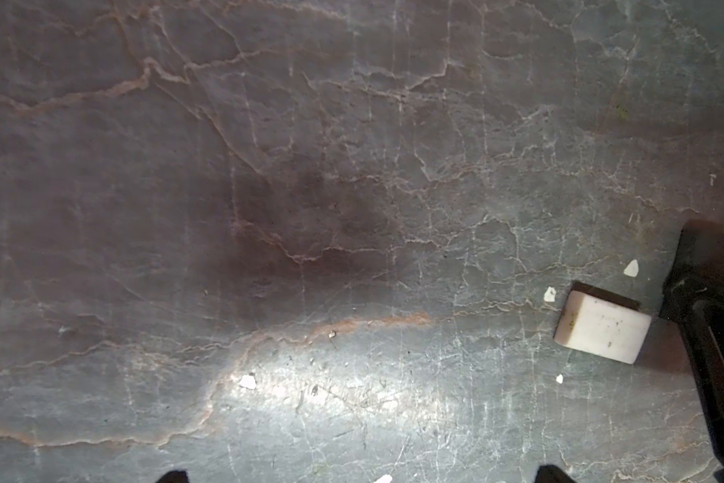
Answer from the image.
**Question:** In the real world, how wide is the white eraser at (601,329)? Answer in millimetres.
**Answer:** It's about 24 mm across.

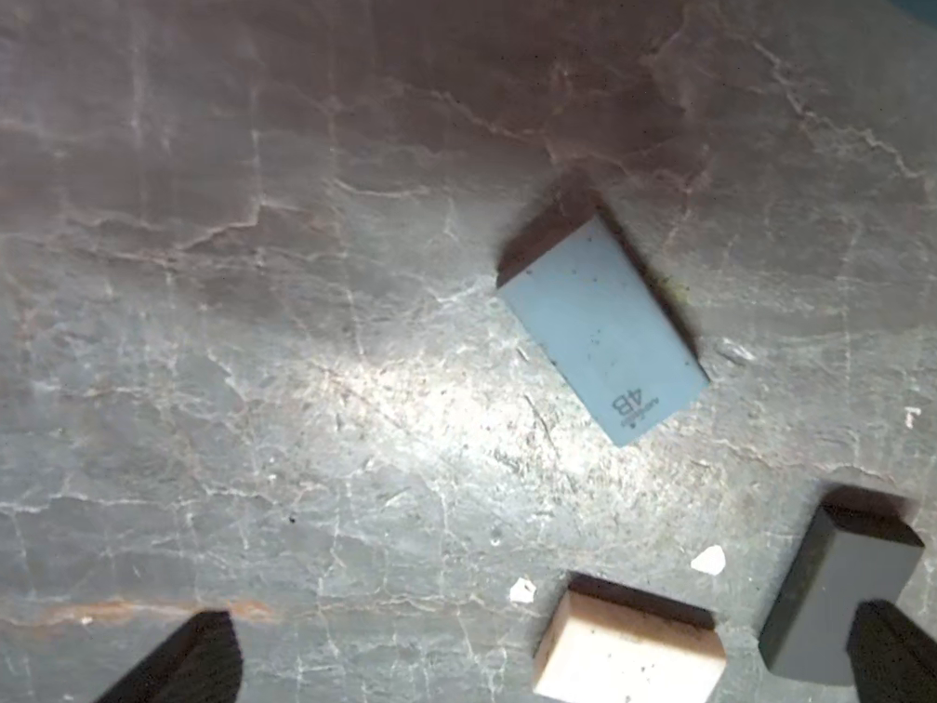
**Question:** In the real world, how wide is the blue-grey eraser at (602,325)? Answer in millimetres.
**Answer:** It's about 24 mm across.

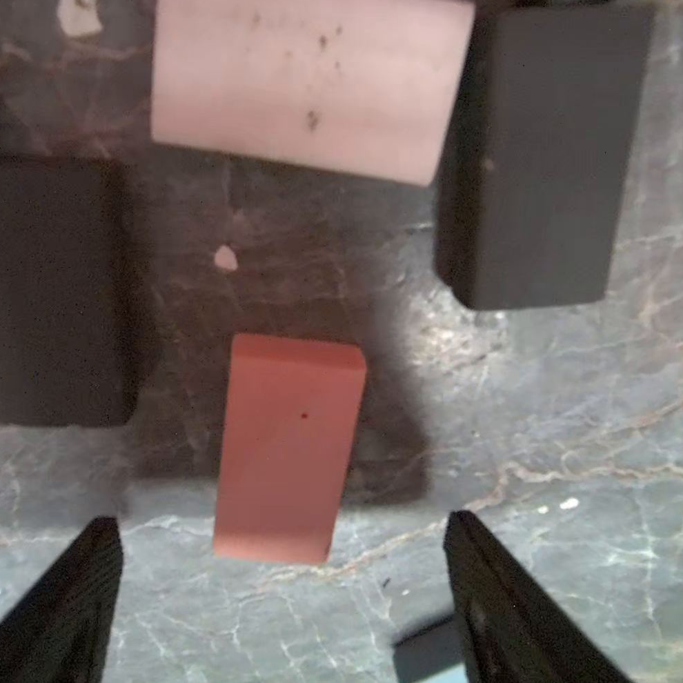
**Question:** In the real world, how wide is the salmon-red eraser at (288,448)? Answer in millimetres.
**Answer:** It's about 25 mm across.

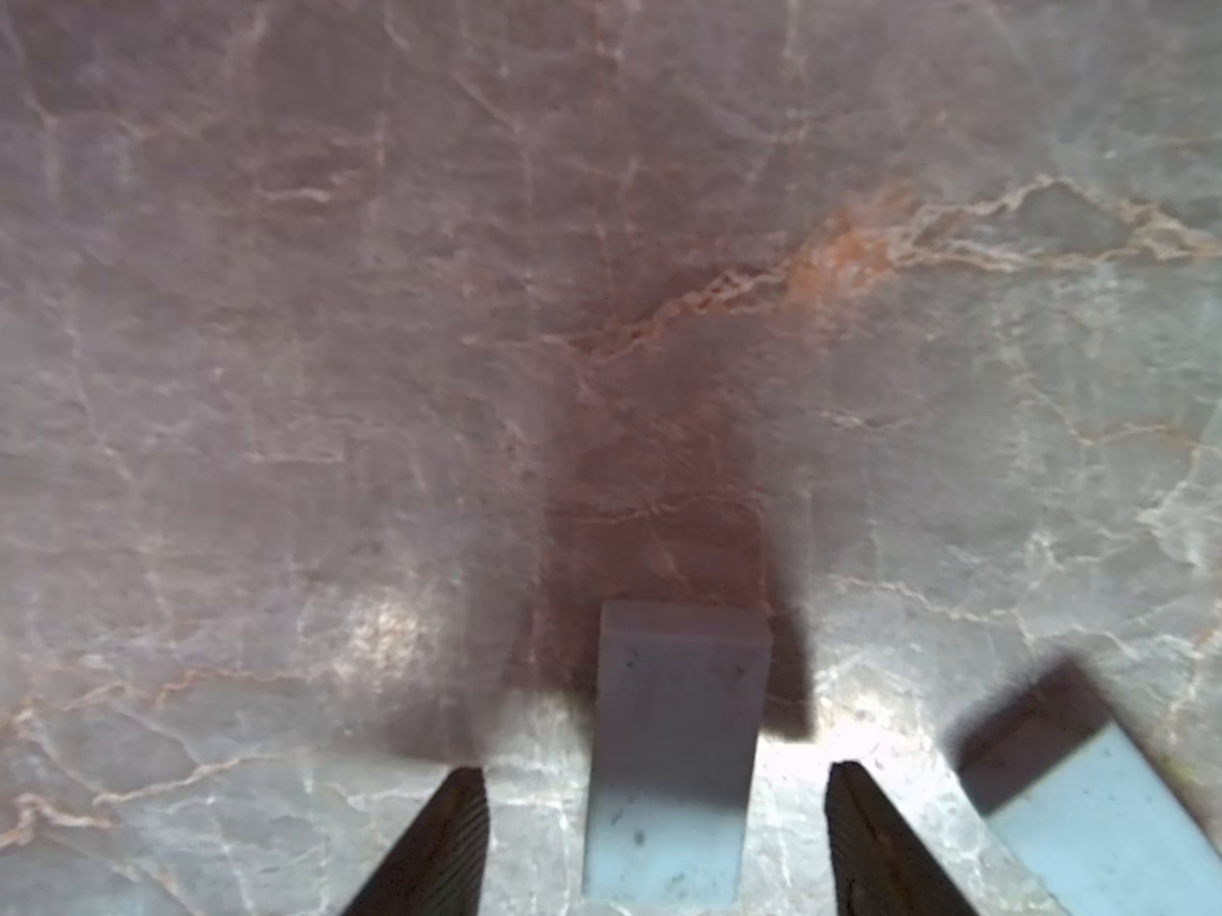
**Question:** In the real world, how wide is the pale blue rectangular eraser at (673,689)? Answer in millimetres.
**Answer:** It's about 24 mm across.

